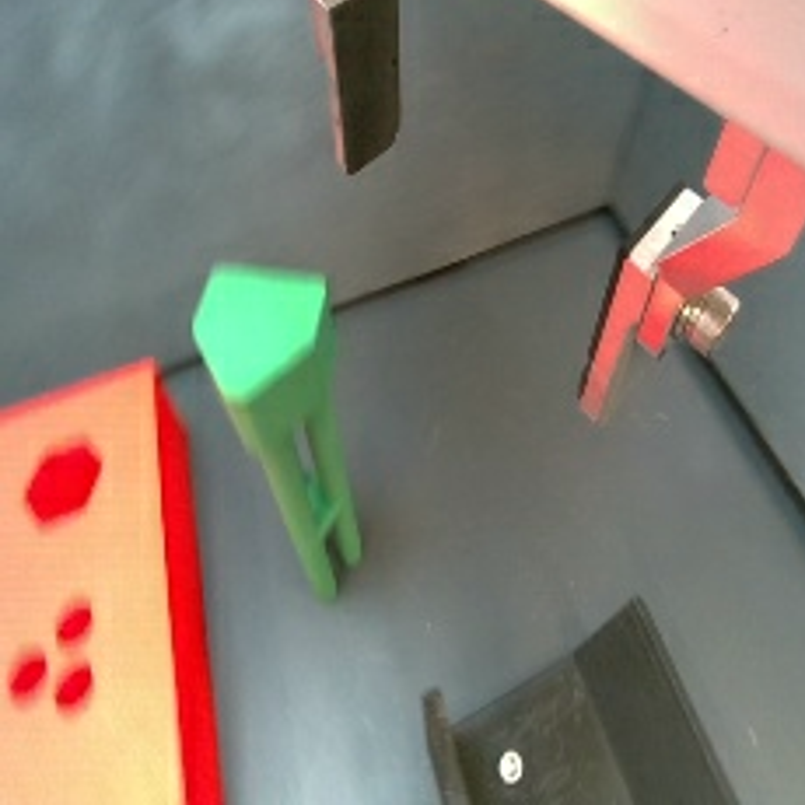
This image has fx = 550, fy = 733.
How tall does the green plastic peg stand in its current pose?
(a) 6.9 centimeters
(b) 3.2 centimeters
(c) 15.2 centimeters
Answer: c
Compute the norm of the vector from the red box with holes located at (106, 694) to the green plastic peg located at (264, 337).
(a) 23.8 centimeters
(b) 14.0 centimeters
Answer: b
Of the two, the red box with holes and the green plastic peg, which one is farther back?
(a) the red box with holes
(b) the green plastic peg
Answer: a
